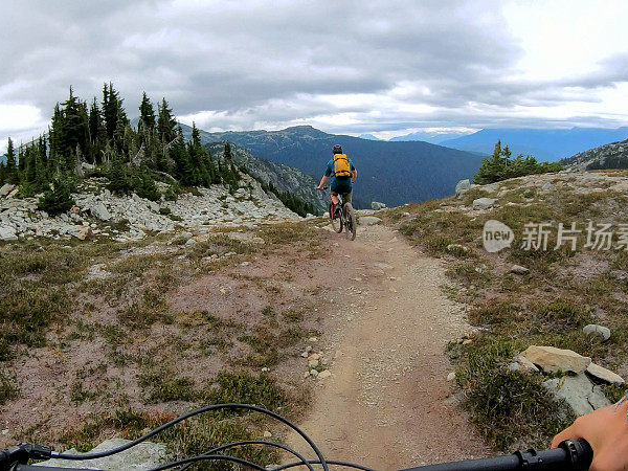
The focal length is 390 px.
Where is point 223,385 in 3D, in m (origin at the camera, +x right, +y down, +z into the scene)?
(-1.87, 3.07, 7.88)

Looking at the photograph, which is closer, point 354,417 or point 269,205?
point 354,417

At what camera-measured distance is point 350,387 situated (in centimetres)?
822

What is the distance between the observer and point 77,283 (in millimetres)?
12356

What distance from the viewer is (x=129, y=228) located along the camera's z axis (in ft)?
90.9

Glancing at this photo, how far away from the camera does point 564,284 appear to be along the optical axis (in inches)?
494

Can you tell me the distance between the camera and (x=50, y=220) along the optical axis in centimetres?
2620

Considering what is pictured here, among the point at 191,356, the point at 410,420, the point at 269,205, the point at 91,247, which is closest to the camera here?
the point at 410,420

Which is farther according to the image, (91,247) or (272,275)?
(91,247)

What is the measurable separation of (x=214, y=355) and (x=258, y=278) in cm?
407

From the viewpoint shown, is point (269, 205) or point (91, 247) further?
point (269, 205)

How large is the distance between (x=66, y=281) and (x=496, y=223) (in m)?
17.3

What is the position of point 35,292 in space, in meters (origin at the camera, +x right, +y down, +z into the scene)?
(-8.15, 1.67, 10.97)

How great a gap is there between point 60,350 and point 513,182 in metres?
29.4

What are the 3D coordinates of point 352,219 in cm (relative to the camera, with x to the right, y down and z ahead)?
(168, -73, 1760)

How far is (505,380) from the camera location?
273 inches

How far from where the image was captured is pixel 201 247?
630 inches

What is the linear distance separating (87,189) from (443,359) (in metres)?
33.3

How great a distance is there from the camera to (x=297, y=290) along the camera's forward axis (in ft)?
40.8

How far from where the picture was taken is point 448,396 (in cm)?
758

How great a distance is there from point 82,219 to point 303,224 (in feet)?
57.1

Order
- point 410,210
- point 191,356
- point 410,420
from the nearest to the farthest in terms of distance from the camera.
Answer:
point 410,420
point 191,356
point 410,210

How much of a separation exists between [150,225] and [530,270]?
25644mm
